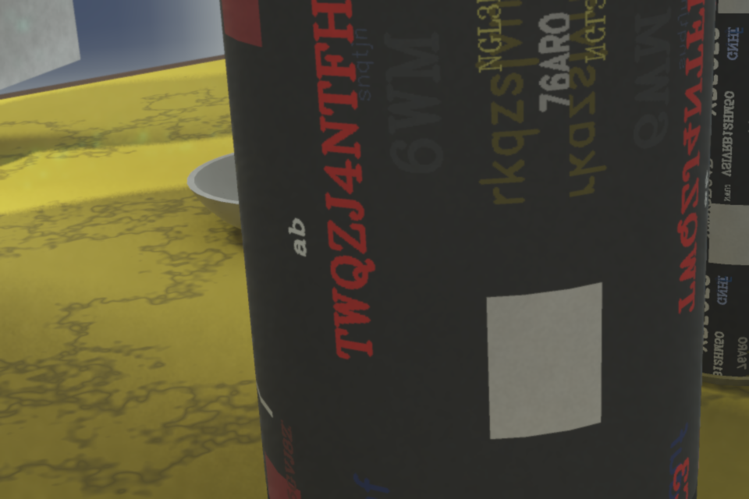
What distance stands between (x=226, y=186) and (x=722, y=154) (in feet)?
0.860

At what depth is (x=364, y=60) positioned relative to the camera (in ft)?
0.618

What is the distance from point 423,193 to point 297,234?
0.026 meters

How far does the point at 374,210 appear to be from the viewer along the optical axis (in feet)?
0.645

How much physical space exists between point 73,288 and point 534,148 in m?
0.321

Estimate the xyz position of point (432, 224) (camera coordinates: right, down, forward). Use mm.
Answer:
(9, -4, 194)

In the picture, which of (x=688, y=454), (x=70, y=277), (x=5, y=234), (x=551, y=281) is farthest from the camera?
(x=5, y=234)

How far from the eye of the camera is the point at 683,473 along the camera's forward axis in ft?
0.753

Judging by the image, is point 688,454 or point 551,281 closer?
point 551,281

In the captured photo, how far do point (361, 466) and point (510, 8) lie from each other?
8.3cm

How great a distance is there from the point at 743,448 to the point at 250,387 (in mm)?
148

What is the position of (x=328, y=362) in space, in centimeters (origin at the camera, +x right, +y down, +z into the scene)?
(-0.8, 1.9, 21.2)

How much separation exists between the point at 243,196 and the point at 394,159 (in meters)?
0.041

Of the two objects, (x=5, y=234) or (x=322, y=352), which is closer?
(x=322, y=352)

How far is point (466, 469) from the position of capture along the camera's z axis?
0.208 metres

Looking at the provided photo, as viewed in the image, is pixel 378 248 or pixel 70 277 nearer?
pixel 378 248

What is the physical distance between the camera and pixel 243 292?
1.519 feet

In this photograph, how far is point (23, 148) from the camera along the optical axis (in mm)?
689

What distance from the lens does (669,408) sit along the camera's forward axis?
0.219m

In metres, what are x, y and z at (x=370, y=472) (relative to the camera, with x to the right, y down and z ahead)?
(-0.001, 0.039, 0.214)

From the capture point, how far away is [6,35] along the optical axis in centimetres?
506.5

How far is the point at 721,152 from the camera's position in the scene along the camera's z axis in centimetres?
34.3

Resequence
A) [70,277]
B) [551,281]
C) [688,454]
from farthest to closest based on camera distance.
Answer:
[70,277] → [688,454] → [551,281]
